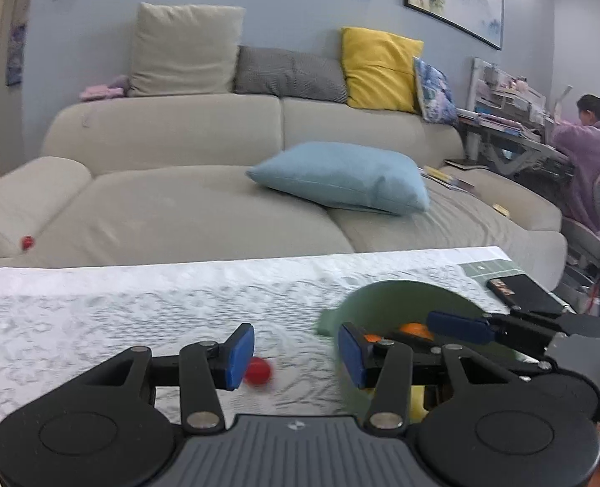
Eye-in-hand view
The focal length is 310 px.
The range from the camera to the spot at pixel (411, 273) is 0.530 metres.
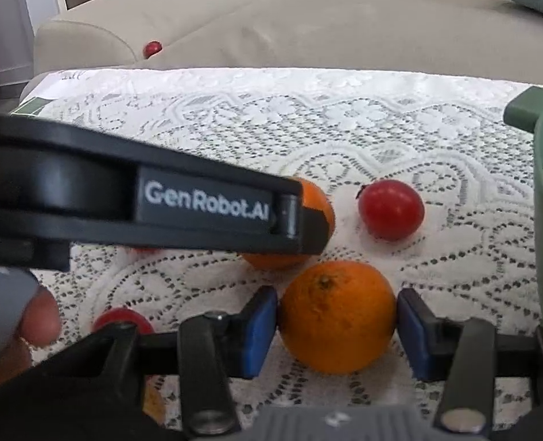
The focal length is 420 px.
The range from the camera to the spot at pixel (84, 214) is 0.070 metres.
